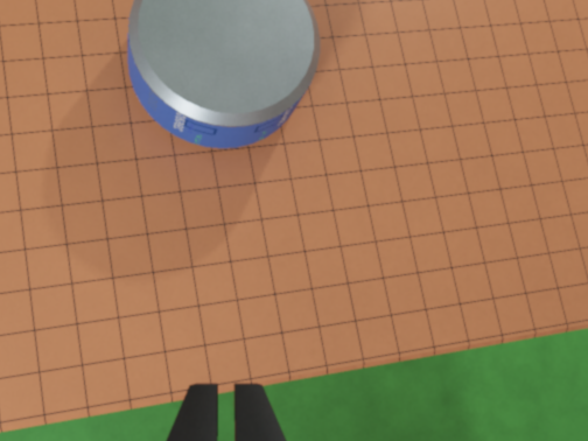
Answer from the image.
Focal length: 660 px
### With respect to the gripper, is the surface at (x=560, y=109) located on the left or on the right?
From what I can see, right.

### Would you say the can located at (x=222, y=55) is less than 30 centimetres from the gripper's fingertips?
yes

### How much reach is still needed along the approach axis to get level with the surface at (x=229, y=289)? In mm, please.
Estimated 147 millimetres.

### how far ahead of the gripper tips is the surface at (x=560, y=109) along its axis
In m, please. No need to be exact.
Still 0.24 metres.

